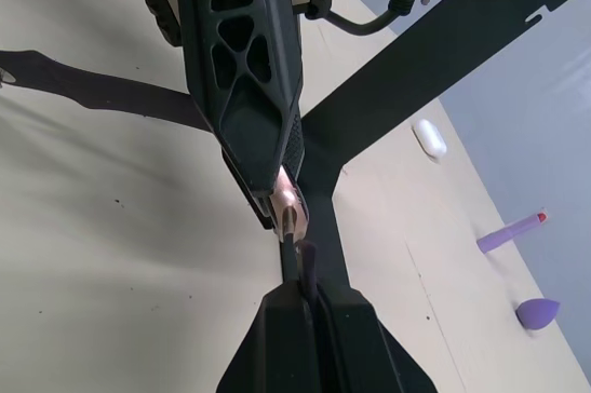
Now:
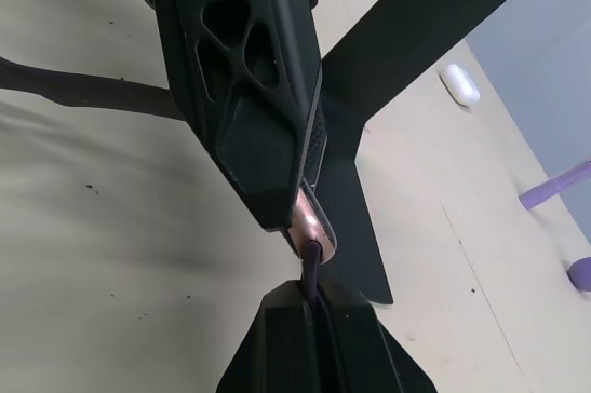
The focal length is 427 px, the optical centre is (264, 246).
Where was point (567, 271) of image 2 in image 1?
[516, 310]
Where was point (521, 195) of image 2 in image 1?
[478, 240]
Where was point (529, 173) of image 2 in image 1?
[488, 221]
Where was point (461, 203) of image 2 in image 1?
[424, 240]
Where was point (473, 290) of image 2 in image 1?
[428, 318]
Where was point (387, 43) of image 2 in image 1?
[364, 98]
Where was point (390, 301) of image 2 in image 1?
hidden
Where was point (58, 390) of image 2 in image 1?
[79, 352]
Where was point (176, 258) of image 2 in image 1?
[177, 259]
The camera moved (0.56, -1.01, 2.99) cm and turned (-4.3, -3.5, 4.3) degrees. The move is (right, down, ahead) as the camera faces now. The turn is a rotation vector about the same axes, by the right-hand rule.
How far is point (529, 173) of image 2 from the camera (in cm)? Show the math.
Same point in image 1: (488, 221)
Lens distortion: small
Corrected for the turn = (488, 221) rotated by (4.3, 3.5, -4.3) degrees = (521, 169)
Shift in x = 521 − 529 = -8 px, too small to triangulate
Depth ≈ 52.6 cm
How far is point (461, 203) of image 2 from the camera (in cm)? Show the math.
Same point in image 1: (424, 240)
Lens distortion: small
Corrected for the turn = (424, 240) rotated by (4.3, 3.5, -4.3) degrees = (453, 194)
Shift in y = 194 − 203 = -9 px, too small to triangulate
Depth ≈ 33.7 cm
